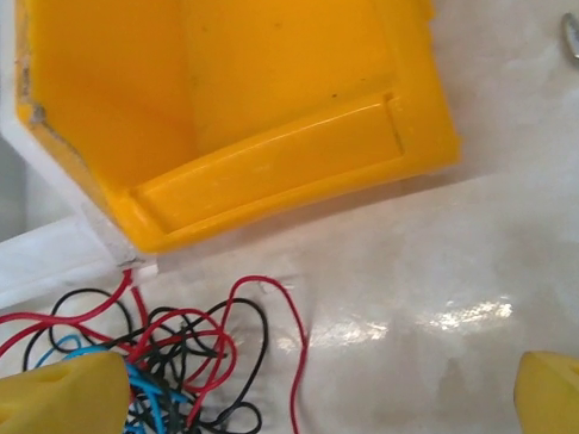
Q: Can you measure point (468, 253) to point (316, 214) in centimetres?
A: 6 cm
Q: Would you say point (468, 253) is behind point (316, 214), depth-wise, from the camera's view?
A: nope
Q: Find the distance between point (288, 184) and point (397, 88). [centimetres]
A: 5 cm
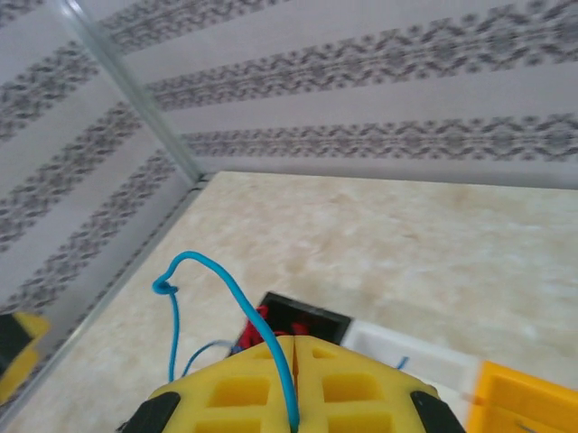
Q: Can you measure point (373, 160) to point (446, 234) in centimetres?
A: 19 cm
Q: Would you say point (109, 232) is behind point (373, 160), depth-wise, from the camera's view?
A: yep
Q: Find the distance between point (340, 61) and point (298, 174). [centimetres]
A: 27 cm
